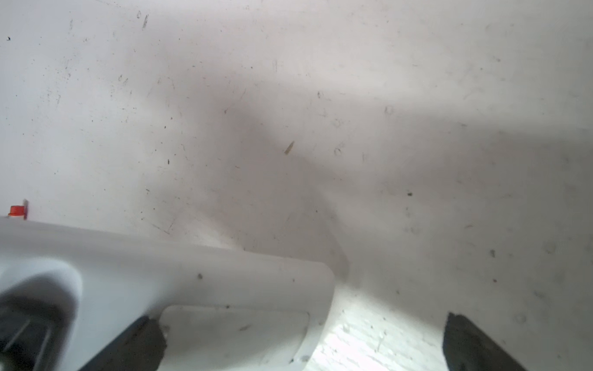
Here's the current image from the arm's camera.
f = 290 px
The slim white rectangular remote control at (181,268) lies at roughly 4.0 in from the camera.
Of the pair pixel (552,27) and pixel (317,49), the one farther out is pixel (317,49).
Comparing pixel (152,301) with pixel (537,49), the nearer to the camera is pixel (152,301).
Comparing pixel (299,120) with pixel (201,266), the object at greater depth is pixel (299,120).
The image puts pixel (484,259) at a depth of 4.9 in.
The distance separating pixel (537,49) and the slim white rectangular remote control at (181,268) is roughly 6.4 in.
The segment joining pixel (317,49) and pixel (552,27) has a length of 4.2 in.
